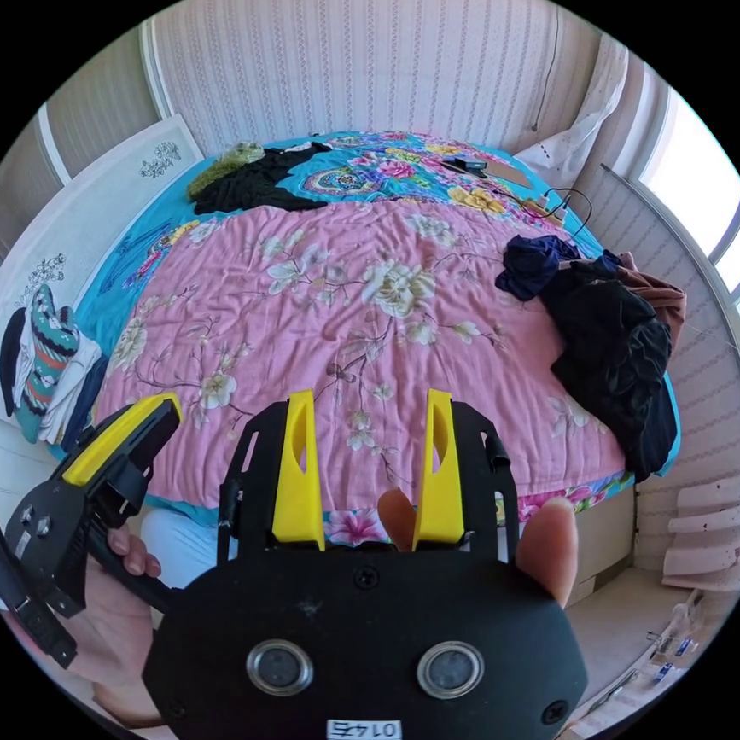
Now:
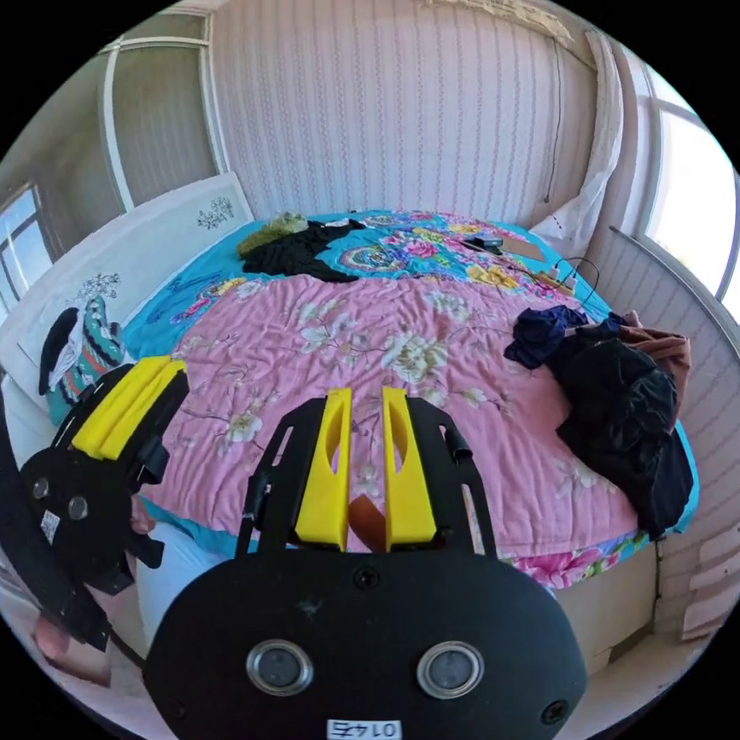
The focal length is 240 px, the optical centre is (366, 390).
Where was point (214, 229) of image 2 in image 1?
[160, 176]
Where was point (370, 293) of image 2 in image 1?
[341, 218]
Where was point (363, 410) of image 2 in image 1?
[346, 352]
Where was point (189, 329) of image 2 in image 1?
[144, 290]
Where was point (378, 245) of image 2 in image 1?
[347, 167]
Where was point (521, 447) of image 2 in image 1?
[517, 386]
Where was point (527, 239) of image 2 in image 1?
[511, 164]
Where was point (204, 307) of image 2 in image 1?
[156, 262]
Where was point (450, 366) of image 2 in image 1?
[438, 297]
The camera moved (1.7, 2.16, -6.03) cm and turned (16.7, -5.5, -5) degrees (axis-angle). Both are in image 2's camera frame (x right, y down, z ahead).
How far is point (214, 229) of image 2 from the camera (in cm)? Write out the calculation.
In image 1: (160, 176)
Lens distortion: too large to triangulate
Depth ≈ 146.6 cm
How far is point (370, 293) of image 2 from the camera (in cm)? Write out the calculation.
In image 1: (341, 218)
Lens distortion: too large to triangulate
Depth ≈ 88.7 cm
